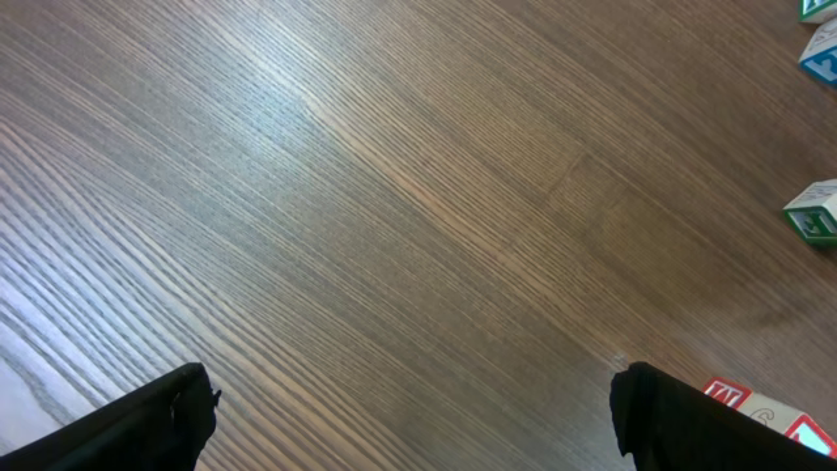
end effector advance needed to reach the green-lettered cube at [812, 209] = 181 millimetres.
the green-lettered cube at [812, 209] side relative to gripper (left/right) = Right.
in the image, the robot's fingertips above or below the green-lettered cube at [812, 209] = Below.
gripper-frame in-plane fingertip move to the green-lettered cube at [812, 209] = Right: 253 millimetres; down: 32 millimetres.
